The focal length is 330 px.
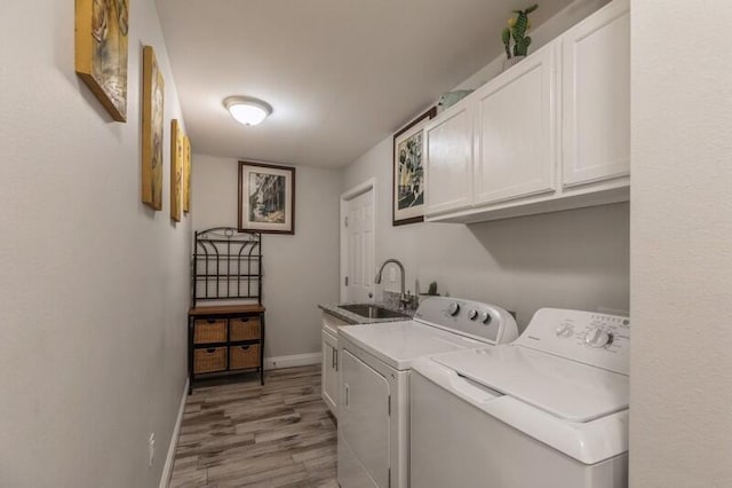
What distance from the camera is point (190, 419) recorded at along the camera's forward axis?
2.63 meters

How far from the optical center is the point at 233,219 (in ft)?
12.6

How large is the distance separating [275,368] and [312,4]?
3.59m

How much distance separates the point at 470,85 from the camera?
2.12 meters

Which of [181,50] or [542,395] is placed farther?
[181,50]

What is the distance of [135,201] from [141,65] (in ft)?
1.83

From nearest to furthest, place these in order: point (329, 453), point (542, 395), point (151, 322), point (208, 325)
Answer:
1. point (542, 395)
2. point (151, 322)
3. point (329, 453)
4. point (208, 325)

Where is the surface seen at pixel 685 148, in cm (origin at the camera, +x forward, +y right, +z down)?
(60, 59, -17)

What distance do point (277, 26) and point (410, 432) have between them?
6.48 feet

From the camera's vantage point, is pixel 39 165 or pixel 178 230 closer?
pixel 39 165

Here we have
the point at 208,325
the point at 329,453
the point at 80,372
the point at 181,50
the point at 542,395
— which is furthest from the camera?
the point at 208,325

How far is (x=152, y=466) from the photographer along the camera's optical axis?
151 centimetres

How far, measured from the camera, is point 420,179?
8.48 ft

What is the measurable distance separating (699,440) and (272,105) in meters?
2.76

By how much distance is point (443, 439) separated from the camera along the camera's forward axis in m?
1.06

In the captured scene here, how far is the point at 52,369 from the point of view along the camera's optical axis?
0.62 m

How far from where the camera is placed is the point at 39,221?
1.89 ft

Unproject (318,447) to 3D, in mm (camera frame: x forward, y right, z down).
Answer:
(2291, -330, 1411)

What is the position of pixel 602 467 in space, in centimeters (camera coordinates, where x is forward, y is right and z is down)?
(69, 50, 47)

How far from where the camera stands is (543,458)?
747 mm

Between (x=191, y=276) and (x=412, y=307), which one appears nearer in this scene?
(x=412, y=307)

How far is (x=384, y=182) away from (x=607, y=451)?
2740mm

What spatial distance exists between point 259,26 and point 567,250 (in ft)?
6.11
